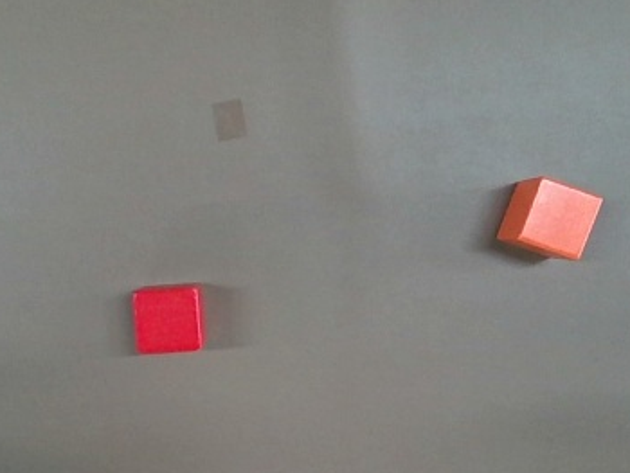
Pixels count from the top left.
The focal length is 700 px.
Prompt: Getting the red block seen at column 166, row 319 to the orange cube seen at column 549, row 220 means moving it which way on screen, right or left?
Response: right

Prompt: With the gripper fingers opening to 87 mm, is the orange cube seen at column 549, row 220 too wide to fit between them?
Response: No

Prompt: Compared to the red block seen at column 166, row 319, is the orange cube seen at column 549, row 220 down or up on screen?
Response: up

